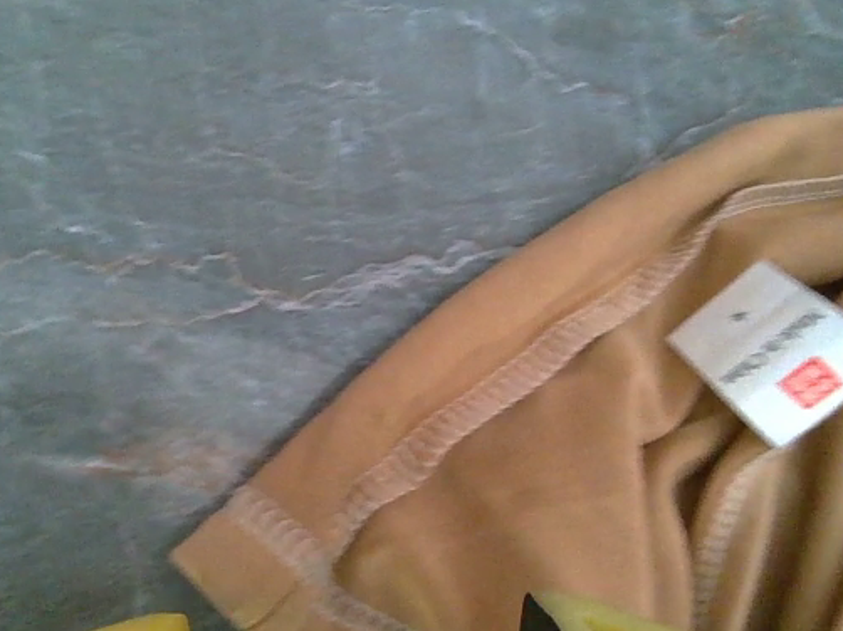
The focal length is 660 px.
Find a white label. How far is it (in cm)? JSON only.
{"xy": [778, 353], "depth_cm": 13.0}
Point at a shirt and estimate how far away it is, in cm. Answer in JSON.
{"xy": [489, 484], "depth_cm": 12.3}
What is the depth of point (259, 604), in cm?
11.2
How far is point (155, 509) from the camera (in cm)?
10.9
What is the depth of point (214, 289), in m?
0.115
